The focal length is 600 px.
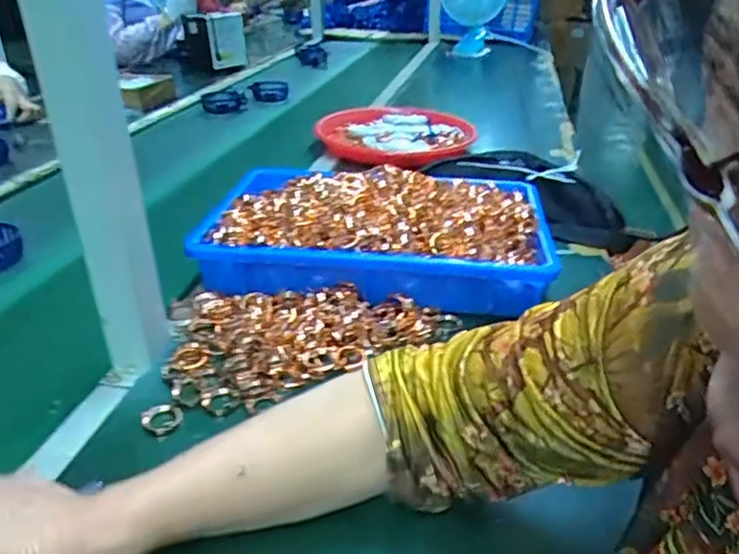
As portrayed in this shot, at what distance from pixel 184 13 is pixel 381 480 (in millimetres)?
1547

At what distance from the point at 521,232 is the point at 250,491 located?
0.41 metres

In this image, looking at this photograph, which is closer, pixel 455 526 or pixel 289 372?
pixel 455 526

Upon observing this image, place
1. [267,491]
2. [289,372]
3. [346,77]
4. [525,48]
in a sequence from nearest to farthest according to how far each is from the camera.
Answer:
[267,491] < [289,372] < [346,77] < [525,48]

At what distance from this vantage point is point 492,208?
2.142 ft

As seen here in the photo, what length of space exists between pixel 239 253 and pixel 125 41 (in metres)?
1.22

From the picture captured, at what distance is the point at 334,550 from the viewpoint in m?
0.36

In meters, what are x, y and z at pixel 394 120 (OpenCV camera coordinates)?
(0.047, -0.296, 1.144)

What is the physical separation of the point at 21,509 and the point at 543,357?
0.939 ft

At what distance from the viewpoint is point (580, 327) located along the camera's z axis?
28.3cm

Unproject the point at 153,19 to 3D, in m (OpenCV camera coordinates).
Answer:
(-0.552, -0.659, 1.545)

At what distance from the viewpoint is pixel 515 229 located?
63.6 centimetres

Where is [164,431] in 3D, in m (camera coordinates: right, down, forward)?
(-0.153, 0.115, 0.451)

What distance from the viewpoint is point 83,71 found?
1.458 ft

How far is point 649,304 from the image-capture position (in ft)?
0.84

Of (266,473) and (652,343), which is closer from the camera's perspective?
(652,343)

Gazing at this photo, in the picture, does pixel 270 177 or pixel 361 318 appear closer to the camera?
pixel 361 318

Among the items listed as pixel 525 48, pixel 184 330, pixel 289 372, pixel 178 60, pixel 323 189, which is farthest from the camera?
pixel 525 48

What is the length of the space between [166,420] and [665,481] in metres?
0.35

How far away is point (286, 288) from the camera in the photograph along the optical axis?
59.7cm

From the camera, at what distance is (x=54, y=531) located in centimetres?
31.6

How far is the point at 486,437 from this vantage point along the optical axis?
0.32 m

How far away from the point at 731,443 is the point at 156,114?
1.31 meters
